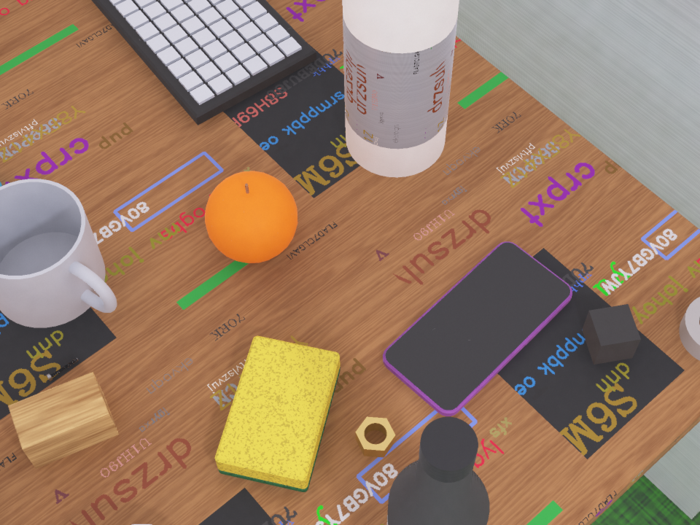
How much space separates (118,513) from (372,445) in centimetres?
19.0

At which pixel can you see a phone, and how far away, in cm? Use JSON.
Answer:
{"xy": [477, 328], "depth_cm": 85.0}

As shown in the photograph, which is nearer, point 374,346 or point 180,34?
point 374,346

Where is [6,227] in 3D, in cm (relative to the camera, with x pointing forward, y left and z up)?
(87.8, 27.8, 2.8)

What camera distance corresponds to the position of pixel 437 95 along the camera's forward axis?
86.7 centimetres

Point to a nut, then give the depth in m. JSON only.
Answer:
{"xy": [378, 426], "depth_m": 0.808}

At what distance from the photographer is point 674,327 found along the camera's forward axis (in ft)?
2.815

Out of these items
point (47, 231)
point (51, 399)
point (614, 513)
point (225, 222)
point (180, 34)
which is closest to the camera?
point (51, 399)

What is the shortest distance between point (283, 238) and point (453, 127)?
0.208 m

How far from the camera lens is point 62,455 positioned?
2.632 feet

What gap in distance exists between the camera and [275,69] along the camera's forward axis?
98.7cm

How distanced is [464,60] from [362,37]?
224 millimetres

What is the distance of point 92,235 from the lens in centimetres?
85.1

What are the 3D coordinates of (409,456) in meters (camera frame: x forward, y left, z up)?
(0.804, -0.044, -0.144)

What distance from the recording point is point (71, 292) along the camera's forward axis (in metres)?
0.840

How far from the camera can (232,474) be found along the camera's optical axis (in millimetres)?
793

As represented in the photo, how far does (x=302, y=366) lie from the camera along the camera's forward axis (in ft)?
2.672

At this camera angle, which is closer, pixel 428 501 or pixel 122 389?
pixel 428 501

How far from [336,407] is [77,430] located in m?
0.191
